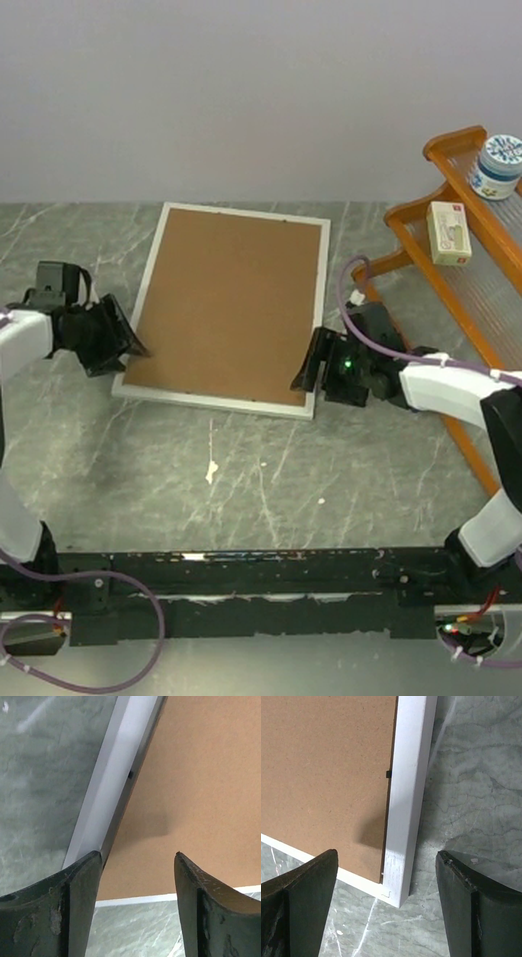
| end effector to the board at pixel x=241, y=777 axial (centimetres) | 8.3 |
| the board at pixel x=241, y=777 offset from gripper (L/R) (centimetres; use signs: + is right) | 8.9 |
